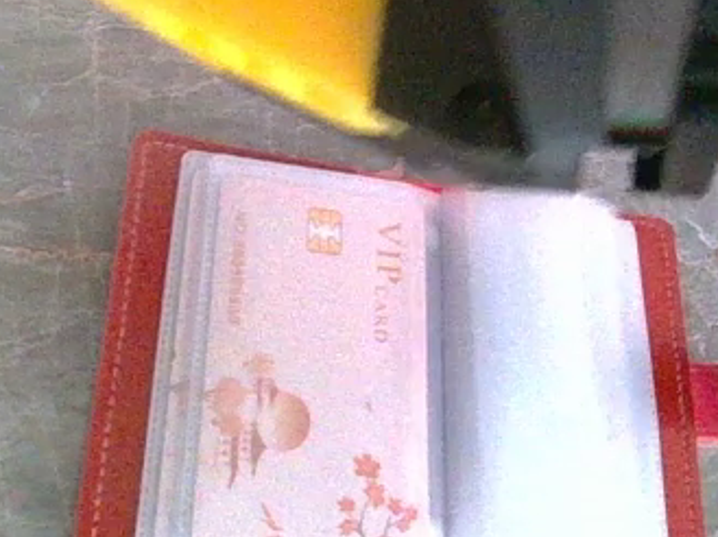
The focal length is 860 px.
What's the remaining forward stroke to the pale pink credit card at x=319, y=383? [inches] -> 3.3
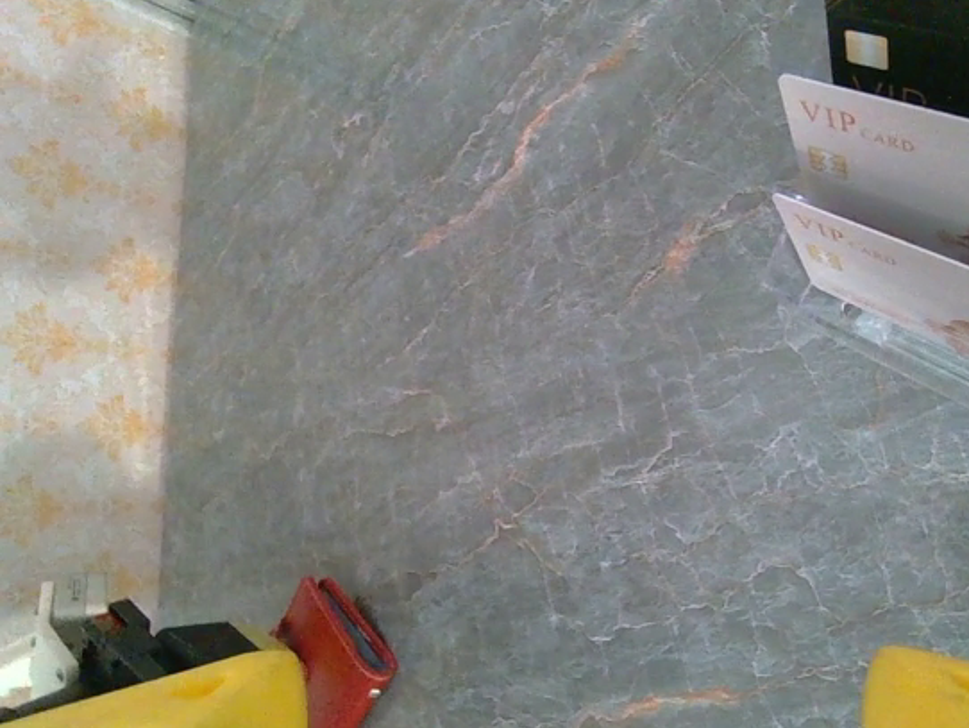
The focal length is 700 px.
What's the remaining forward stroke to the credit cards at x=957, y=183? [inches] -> 3.9
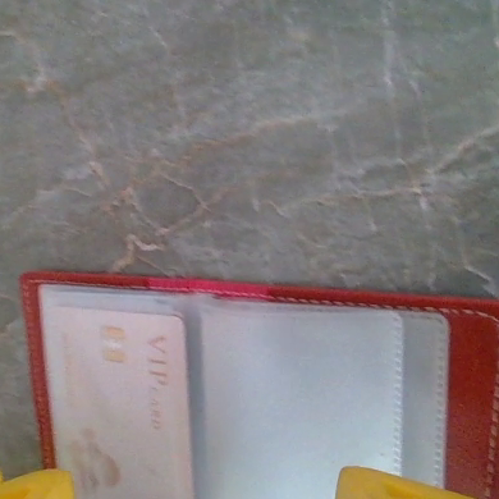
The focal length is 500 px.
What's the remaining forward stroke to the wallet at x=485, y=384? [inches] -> 1.0
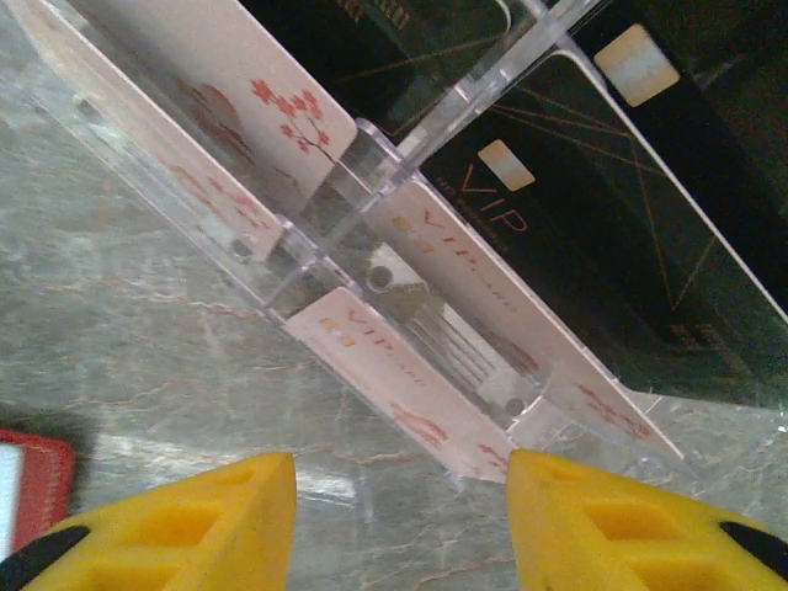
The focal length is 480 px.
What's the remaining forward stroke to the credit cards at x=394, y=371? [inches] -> 1.8
